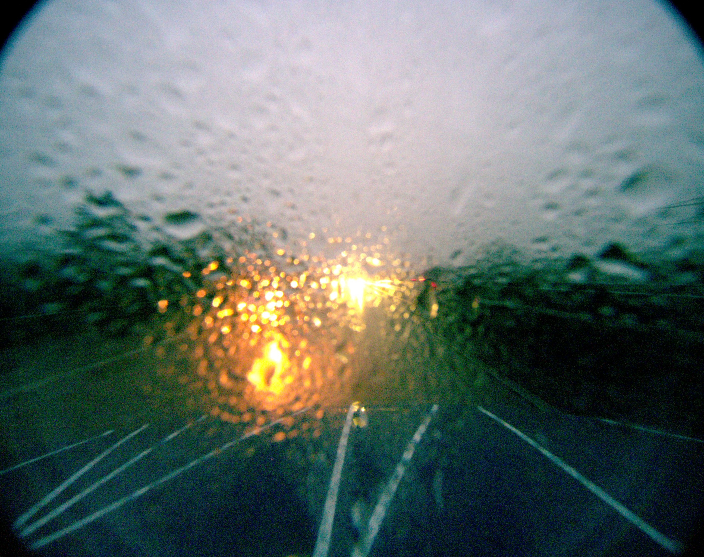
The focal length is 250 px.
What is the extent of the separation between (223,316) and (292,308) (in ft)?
13.7

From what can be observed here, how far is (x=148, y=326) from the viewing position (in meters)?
9.73

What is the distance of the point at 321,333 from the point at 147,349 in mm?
4526

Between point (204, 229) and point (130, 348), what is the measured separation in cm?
2516

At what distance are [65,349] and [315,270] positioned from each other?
68.2 meters

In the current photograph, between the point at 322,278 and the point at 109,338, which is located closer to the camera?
the point at 109,338

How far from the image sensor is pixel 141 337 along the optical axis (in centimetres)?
782

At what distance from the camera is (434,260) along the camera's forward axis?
229 ft

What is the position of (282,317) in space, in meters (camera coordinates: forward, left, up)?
(9.25, 2.64, -1.34)

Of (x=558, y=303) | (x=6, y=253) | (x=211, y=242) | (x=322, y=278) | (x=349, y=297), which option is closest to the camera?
(x=349, y=297)

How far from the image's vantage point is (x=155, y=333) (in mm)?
8579

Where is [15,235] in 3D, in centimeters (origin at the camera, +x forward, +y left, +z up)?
(1732, 2369, 317)

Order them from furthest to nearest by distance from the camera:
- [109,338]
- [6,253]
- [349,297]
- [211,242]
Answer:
[211,242]
[6,253]
[109,338]
[349,297]

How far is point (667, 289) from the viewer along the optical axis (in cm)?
1655

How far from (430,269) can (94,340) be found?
230ft

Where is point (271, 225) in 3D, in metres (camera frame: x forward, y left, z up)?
(42.10, 13.95, 9.41)

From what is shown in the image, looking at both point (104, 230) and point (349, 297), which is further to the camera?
point (104, 230)

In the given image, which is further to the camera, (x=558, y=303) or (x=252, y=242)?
(x=252, y=242)

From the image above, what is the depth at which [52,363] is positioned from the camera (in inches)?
216

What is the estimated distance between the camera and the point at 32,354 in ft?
20.6

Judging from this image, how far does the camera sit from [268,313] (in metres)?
8.78

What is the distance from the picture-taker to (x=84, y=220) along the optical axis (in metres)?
36.1

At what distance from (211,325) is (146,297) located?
693 centimetres
